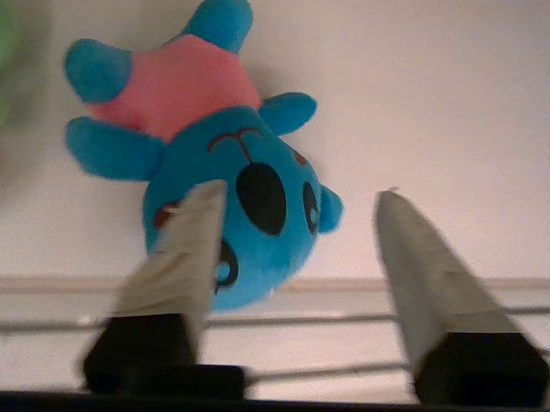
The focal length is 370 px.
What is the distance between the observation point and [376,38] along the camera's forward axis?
0.338 m

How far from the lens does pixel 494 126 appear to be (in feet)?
1.227

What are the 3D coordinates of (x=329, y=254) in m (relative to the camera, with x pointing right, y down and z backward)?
(0.044, 0.039, -0.297)

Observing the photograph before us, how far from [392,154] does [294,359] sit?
0.625 ft

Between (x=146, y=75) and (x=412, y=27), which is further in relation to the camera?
(x=412, y=27)

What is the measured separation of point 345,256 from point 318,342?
72mm

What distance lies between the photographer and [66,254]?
23.6cm

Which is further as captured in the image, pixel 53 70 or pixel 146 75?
pixel 53 70

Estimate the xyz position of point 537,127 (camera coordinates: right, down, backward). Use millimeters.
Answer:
(276, -82, -396)

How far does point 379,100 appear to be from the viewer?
12.99 inches

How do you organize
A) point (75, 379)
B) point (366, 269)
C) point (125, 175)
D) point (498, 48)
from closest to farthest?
point (125, 175) → point (75, 379) → point (366, 269) → point (498, 48)

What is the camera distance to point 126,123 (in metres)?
0.194

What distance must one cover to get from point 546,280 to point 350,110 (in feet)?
0.893

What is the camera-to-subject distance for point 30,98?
0.768ft

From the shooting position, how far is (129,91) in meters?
0.190

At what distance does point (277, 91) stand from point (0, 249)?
22.2 cm

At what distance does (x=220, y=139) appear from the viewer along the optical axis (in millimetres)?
181

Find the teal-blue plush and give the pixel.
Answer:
(219, 171)
